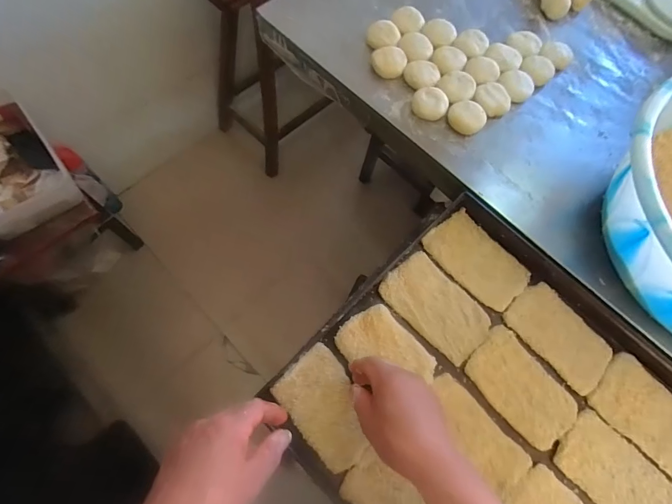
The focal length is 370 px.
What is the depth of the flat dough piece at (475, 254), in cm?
54.0
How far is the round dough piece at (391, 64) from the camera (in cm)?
61.4
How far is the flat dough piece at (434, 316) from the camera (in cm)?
51.1
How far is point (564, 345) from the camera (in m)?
0.504
